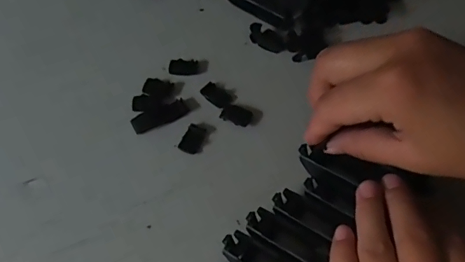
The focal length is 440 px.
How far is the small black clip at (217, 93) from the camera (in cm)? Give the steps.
Endpoints: (204, 86), (229, 104)
Real size ≈ 2.1 cm
Size in pixels = √((229 - 204)² + (104 - 86)²) = 31 px
Distance from the camera = focal length × real size / size in pixels = 440 × 2.1 / 31 = 29.8 cm
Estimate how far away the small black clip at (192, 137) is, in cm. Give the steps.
Endpoints: (200, 126), (186, 153)
Real size ≈ 1.9 cm
Size in pixels = √((200 - 186)² + (153 - 126)²) = 30 px
Distance from the camera = focal length × real size / size in pixels = 440 × 1.9 / 30 = 27.9 cm
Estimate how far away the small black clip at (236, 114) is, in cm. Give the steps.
Endpoints: (222, 109), (251, 121)
Real size ≈ 2.1 cm
Size in pixels = √((251 - 222)² + (121 - 109)²) = 31 px
Distance from the camera = focal length × real size / size in pixels = 440 × 2.1 / 31 = 29.8 cm
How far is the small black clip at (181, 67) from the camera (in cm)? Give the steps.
Endpoints: (168, 66), (198, 67)
Real size ≈ 2.2 cm
Size in pixels = √((198 - 168)² + (67 - 66)²) = 30 px
Distance from the camera = focal length × real size / size in pixels = 440 × 2.2 / 30 = 32.3 cm
